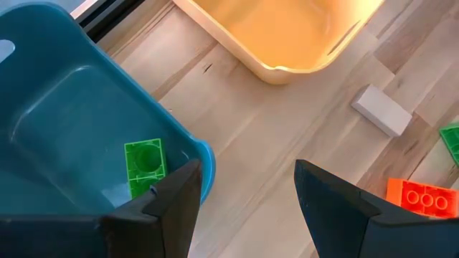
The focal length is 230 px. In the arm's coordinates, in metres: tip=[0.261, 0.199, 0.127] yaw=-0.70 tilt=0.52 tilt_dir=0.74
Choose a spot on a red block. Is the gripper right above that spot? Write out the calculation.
Red block: at (429, 200)
Going straight down, the gripper lands at: (231, 170)
Gap right in the picture: about 0.207 m
Gap up in the picture: about -0.032 m
Picture right, in the arm's axes = (cos(yaw), sin(yaw)) = (cos(-0.70), sin(-0.70)) = (0.765, -0.644)
Picture up, in the arm's axes = (-sin(yaw), cos(yaw)) = (0.644, 0.765)
Move = gap right * picture right + gap up * picture up = 0.207 * (0.765, -0.644) + (-0.032) * (0.644, 0.765) = (0.138, -0.158) m
Target = tip + move = (0.261, 0.199) + (0.138, -0.158) = (0.399, 0.041) m
Length of the move = sqrt(0.138^2 + (-0.158)^2) = 0.210 m
Lined up (within 0.02 m)? 0.210 >= 0.02, so no
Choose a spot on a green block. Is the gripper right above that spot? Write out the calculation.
Green block: at (145, 155)
Going straight down, the gripper lands at: (231, 170)
Gap right in the picture: about -0.082 m
Gap up in the picture: about 0.015 m
Picture right, in the arm's axes = (cos(yaw), sin(yaw)) = (cos(-0.70), sin(-0.70)) = (0.765, -0.644)
Picture up, in the arm's axes = (-sin(yaw), cos(yaw)) = (0.644, 0.765)
Move = gap right * picture right + gap up * picture up = -0.082 * (0.765, -0.644) + 0.015 * (0.644, 0.765) = (-0.053, 0.064) m
Target = tip + move = (0.261, 0.199) + (-0.053, 0.064) = (0.208, 0.263) m
Length of the move = sqrt((-0.053)^2 + 0.064^2) = 0.083 m
Lined up (within 0.02 m)? 0.083 >= 0.02, so no
